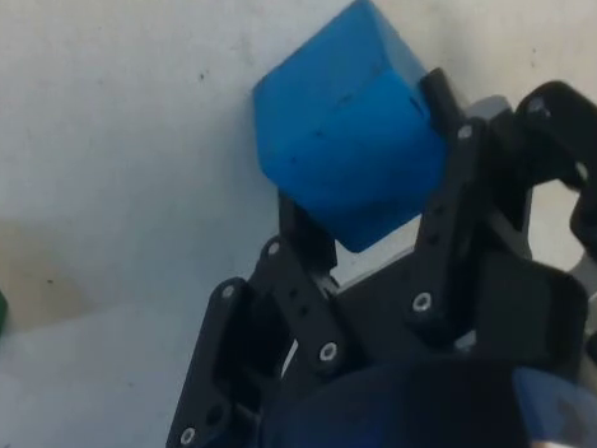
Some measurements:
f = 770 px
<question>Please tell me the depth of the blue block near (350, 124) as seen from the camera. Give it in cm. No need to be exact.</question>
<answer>about 22 cm</answer>
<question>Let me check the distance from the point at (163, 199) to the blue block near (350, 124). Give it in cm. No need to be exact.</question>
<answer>about 10 cm</answer>
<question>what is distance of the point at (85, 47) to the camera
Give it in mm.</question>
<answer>about 252 mm</answer>
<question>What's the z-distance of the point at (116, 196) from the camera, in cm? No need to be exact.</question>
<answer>about 29 cm</answer>
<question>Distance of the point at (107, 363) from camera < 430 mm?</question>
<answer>yes</answer>
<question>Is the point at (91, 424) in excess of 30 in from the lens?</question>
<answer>no</answer>
